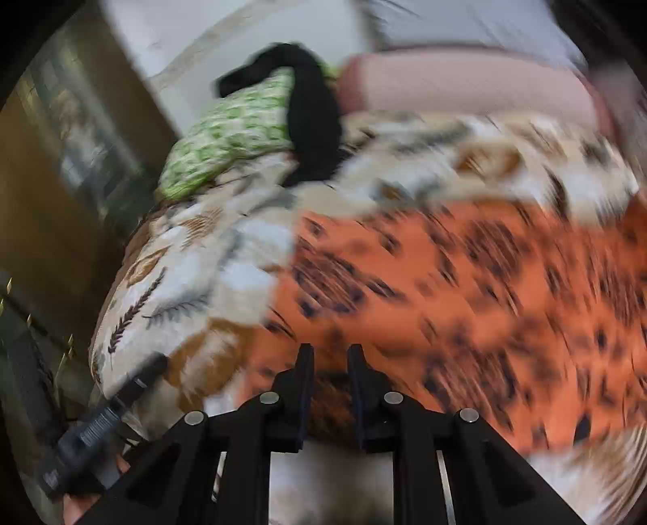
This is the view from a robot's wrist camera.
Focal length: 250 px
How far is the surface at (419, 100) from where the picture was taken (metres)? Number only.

0.429

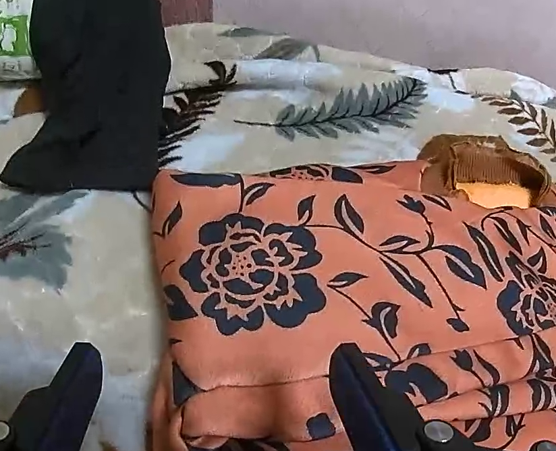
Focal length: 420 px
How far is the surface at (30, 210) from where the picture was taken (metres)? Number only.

0.234

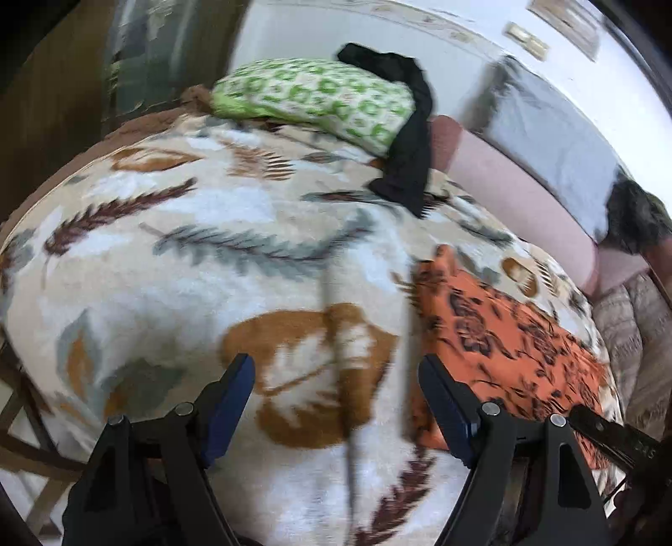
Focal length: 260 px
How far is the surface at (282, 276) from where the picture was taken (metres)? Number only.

0.226

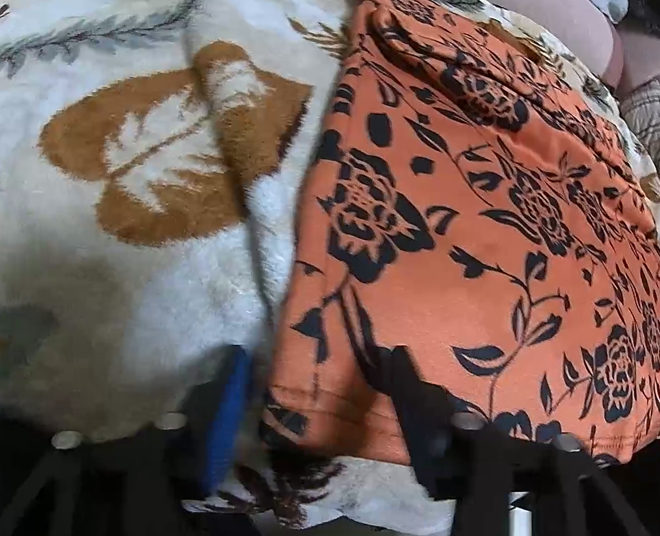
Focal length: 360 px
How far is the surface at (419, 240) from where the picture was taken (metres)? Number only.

0.160

